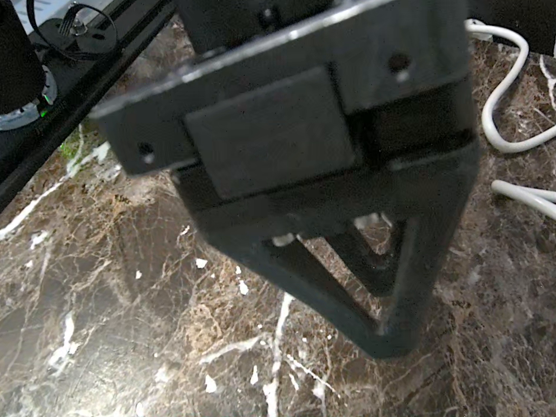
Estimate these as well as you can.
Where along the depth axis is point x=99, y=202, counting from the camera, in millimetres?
About 267 mm
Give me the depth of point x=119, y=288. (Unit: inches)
About 9.1 in
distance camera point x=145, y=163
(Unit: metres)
About 0.076 m
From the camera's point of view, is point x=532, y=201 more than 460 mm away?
Nope
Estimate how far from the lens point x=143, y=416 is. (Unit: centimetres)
About 19.1 cm
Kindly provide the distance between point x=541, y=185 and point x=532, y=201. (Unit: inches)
About 1.7 in
